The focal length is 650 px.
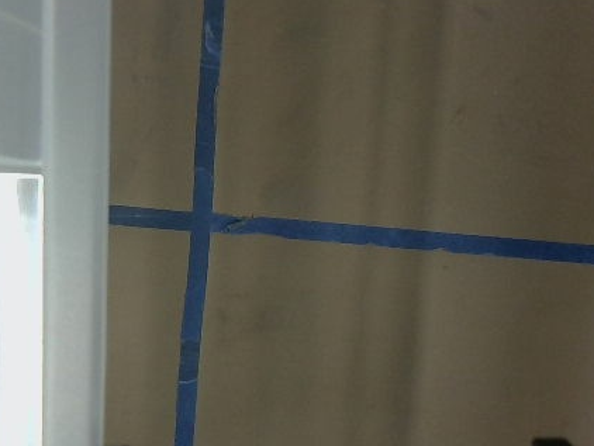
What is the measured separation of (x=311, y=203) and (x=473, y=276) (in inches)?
3.61

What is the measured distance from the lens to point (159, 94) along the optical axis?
0.32 metres

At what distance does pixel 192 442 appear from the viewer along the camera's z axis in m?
0.35

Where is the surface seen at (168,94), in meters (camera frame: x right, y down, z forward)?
(-0.063, -0.063, 0.319)

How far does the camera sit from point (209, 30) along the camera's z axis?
1.034 ft

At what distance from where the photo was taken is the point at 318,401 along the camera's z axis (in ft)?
1.13

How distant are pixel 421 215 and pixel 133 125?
0.15 metres

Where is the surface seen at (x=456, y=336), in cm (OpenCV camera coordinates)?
(8.3, 5.9, 34.4)

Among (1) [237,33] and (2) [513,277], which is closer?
(1) [237,33]

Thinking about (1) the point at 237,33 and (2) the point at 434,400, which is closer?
(1) the point at 237,33

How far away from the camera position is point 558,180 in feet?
1.09

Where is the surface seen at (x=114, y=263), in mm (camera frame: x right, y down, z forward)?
(-92, 21, 329)

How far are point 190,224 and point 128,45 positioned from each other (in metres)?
0.09

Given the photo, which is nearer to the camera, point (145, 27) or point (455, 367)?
point (145, 27)

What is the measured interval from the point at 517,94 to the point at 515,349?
131 millimetres

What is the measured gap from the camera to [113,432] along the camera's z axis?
13.51 inches

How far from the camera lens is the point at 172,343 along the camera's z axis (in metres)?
0.34

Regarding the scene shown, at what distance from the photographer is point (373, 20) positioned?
0.32m

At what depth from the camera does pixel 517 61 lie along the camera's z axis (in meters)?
0.32

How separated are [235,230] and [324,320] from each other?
6.6cm

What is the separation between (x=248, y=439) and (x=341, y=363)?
64 millimetres
